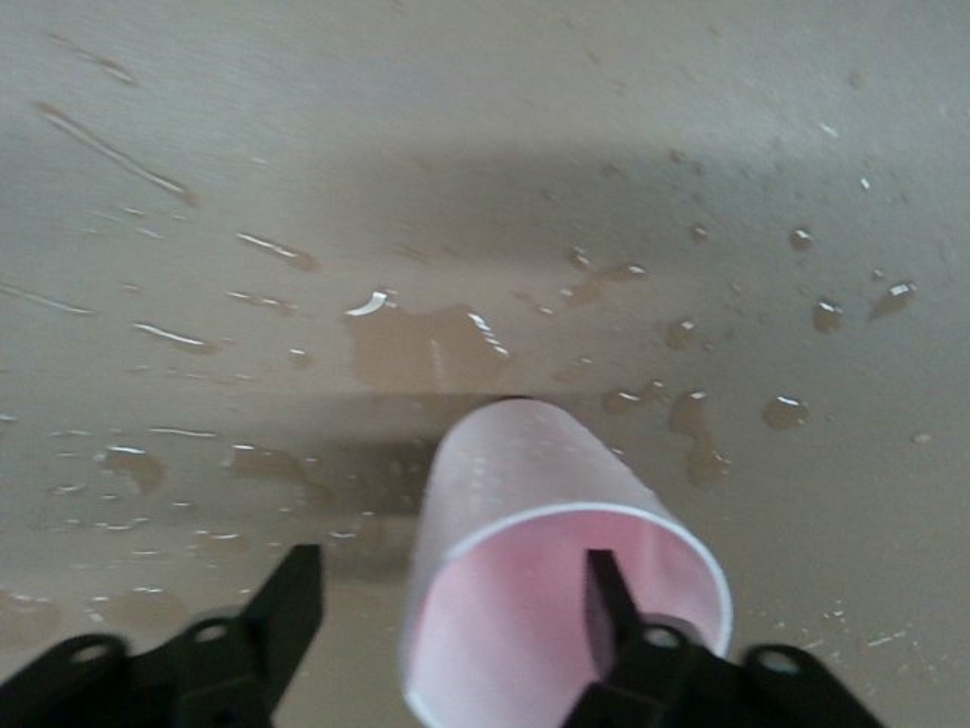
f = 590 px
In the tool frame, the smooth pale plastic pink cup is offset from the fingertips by 1.9 centimeters right, 3.8 centimeters up and 3.1 centimeters back.
